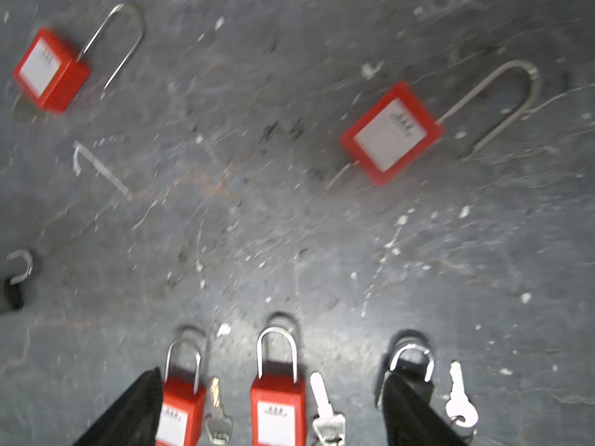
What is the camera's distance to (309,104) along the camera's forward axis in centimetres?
20.5

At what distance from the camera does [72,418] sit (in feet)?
0.88

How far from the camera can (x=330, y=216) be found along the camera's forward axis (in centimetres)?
21.1

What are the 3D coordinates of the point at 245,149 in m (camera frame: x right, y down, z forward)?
(-0.040, -0.051, 0.215)

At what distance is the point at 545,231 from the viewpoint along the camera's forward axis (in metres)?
0.19

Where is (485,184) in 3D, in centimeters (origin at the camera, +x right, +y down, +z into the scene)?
(11.6, -2.2, 19.5)

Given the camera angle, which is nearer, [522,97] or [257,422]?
[522,97]

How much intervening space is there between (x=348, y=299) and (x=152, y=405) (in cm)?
15.7

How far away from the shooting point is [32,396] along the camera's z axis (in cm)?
27.4

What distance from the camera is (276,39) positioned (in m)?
0.20

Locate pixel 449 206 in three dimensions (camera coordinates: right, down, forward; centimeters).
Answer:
(9.6, -1.0, 19.9)

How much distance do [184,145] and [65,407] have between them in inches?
10.48

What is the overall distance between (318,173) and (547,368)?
18.5cm

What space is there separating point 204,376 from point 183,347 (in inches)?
1.12

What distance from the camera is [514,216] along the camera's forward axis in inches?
7.66

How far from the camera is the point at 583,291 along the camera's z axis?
194 mm

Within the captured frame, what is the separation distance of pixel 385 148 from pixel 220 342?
182 millimetres

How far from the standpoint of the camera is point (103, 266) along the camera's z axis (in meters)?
0.24

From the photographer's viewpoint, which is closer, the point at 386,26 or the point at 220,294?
the point at 386,26

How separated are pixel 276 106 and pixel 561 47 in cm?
16.8

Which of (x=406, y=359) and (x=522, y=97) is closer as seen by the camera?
(x=522, y=97)
